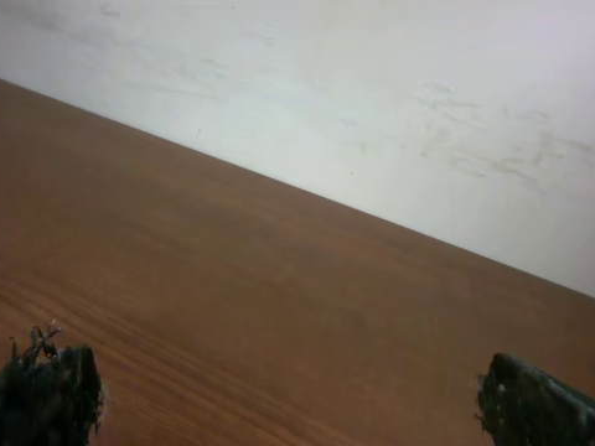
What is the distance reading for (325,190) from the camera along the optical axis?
649mm

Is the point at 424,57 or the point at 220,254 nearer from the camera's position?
the point at 220,254

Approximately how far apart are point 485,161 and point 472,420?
358mm

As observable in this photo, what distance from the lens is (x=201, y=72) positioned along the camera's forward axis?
633mm

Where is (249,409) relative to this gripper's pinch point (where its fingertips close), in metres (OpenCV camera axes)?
(-0.033, 0.098, 0.190)

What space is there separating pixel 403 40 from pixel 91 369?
552 mm

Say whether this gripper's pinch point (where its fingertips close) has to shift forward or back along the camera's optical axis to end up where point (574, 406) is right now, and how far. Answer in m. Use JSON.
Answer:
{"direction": "back", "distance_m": 0.027}

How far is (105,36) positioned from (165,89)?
13.1 centimetres

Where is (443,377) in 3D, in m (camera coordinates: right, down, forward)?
(0.131, 0.139, 0.363)

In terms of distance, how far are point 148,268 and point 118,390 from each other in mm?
140

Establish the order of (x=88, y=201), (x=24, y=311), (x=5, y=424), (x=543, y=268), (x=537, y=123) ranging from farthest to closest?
(x=543, y=268) > (x=537, y=123) > (x=88, y=201) > (x=24, y=311) > (x=5, y=424)

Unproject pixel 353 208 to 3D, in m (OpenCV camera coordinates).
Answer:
(0.090, -0.023, 0.642)

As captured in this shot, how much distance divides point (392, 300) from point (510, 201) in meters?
0.260

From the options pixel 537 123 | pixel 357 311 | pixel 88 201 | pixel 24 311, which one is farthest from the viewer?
pixel 537 123

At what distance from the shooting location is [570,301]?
557 mm

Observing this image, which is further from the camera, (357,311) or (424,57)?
(424,57)

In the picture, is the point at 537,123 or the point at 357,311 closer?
the point at 357,311

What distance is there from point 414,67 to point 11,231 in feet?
1.672

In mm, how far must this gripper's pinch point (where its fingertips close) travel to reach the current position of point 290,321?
287

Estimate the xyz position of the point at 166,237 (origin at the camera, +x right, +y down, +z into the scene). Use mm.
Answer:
(-144, 16, 443)

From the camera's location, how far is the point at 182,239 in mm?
446

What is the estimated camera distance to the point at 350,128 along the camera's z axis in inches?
23.52

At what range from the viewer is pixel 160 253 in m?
0.415

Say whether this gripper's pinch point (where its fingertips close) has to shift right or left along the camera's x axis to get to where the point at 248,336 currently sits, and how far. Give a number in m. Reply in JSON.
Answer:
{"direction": "left", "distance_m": 0.041}

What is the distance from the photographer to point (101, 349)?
295mm

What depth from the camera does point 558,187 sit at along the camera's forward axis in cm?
54.4

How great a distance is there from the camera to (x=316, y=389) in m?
0.315
